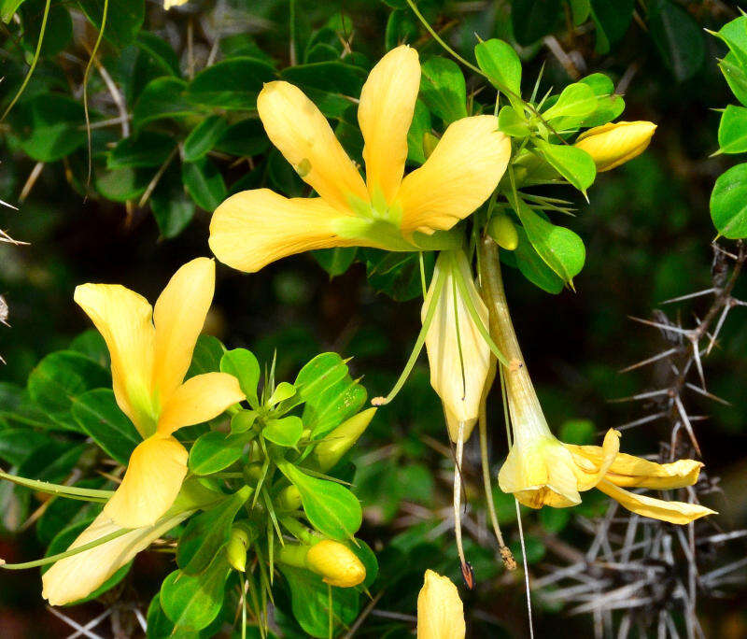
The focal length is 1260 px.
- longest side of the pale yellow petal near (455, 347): 3.2 centimeters.
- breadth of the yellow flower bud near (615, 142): 0.7 centimeters.
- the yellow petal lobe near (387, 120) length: 2.5 centimeters.
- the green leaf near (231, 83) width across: 1.0 centimeters.
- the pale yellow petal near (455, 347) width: 1.0 centimeters.
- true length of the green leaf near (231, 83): 1.8 centimeters.
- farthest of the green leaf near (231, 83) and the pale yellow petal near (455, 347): The green leaf.
